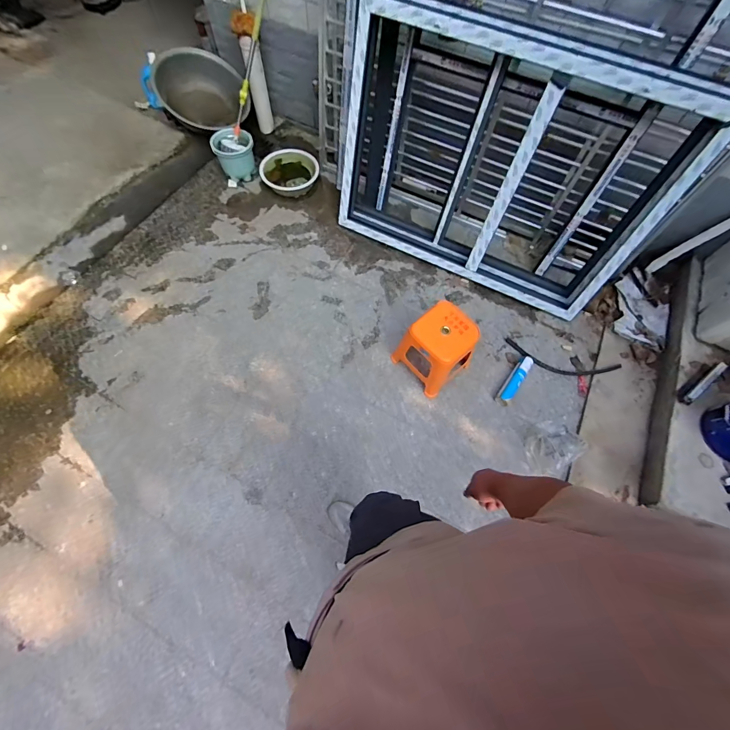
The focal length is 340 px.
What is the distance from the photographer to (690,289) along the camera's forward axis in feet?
6.152

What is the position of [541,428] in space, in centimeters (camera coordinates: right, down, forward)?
(84.6, 30.3, 164.9)

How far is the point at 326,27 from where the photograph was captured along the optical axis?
1.770 meters

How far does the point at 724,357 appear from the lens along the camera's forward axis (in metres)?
1.749

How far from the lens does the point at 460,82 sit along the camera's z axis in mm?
1629

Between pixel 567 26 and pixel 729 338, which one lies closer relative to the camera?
pixel 567 26

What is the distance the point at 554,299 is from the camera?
6.217 feet

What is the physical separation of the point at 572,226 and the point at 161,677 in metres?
2.633

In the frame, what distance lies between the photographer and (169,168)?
220.2cm

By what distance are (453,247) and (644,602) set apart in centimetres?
195.2

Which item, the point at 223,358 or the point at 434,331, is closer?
the point at 434,331

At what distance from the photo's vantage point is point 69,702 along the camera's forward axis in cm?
120.5

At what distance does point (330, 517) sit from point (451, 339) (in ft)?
3.050

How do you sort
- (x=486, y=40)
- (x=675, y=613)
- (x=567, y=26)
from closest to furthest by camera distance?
1. (x=675, y=613)
2. (x=486, y=40)
3. (x=567, y=26)

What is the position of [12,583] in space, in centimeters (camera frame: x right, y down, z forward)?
(-137.6, 85.1, 134.2)

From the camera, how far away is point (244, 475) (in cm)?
154.3

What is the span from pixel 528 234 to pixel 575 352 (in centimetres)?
75.0

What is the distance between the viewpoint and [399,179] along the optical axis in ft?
7.158

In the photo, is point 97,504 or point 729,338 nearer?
point 97,504

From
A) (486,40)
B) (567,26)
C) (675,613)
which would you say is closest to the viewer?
(675,613)

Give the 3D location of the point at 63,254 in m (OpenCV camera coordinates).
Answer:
(-1.675, -0.614, 1.914)

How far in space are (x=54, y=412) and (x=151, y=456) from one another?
20.33 inches

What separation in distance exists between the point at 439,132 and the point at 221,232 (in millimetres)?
1373
